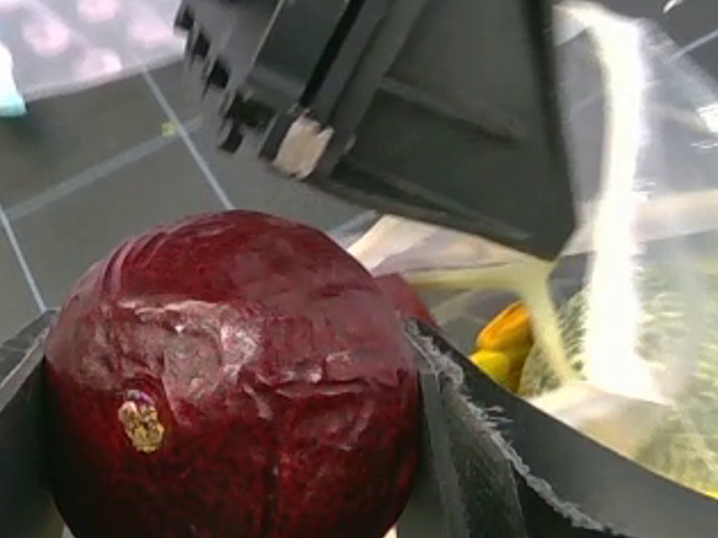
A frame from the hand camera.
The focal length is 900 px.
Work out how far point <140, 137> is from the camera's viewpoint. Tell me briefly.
Around 19.1 in.
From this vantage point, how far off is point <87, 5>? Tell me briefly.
That's 19.2 in.
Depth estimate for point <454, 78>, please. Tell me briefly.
It's 7.1 in away.
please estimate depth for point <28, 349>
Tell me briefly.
Its depth is about 4.8 in.
